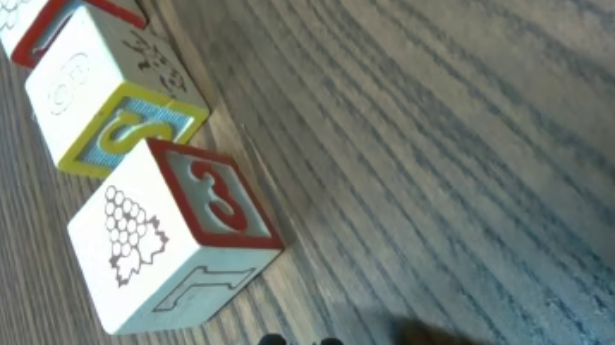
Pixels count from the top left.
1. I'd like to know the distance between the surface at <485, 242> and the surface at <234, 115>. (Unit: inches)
2.8
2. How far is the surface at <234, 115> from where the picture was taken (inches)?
5.8
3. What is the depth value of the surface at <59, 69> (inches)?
5.5
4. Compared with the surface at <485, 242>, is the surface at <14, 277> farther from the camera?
yes
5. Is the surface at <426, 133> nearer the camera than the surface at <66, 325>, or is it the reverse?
surface at <426, 133>
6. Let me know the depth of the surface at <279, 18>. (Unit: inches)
5.6
